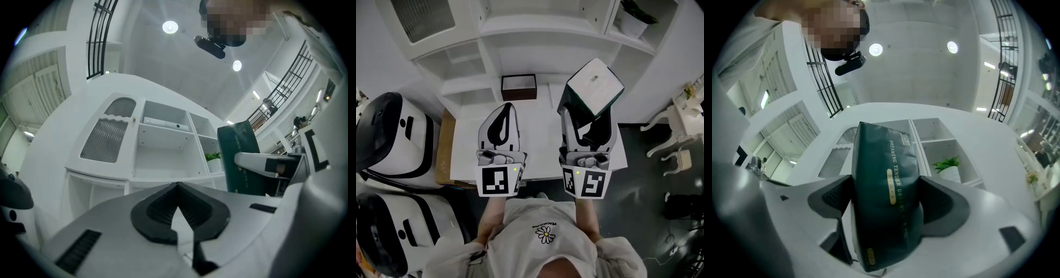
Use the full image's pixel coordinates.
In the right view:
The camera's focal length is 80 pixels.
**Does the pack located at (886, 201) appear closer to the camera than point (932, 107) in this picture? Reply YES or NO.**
YES.

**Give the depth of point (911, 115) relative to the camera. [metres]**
1.316 m.

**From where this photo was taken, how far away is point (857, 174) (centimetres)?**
8.4 cm.

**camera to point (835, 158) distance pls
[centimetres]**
50.1 cm.

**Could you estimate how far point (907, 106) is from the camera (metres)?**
1.724 m.

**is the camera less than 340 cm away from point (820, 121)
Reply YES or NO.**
YES.

